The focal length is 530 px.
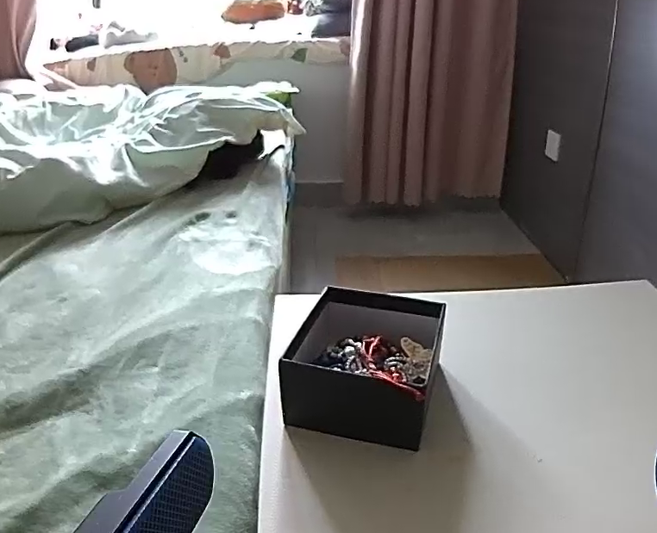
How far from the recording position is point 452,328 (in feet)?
1.63

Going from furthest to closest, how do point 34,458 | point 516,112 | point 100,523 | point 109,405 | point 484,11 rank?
1. point 516,112
2. point 484,11
3. point 109,405
4. point 34,458
5. point 100,523

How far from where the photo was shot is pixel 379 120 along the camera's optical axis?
179.5cm

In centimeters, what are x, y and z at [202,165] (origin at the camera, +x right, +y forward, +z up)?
(-22.3, 89.7, 17.3)

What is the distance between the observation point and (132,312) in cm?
53.0

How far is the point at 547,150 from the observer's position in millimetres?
1583

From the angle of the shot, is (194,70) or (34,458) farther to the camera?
(194,70)

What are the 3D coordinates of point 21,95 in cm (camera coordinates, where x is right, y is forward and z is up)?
(-103.6, 147.4, 55.1)

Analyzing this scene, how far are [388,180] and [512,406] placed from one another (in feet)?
5.12

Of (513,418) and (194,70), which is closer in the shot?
(513,418)

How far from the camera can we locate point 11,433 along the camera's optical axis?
1.211 feet

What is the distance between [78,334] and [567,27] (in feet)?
4.99

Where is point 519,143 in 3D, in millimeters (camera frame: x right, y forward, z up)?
(684, 1812, 456)

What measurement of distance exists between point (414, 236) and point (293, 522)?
1.56 meters

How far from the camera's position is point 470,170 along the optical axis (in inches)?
75.42

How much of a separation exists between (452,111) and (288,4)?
1085mm

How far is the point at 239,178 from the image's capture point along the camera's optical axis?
957 millimetres

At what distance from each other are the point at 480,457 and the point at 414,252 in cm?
136.8

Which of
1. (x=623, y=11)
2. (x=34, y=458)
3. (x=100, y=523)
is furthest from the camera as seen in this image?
(x=623, y=11)

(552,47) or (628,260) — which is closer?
(628,260)

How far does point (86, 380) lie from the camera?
0.43 m

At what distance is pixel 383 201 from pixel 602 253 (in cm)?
87.2

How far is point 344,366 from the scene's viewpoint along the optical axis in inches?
15.47
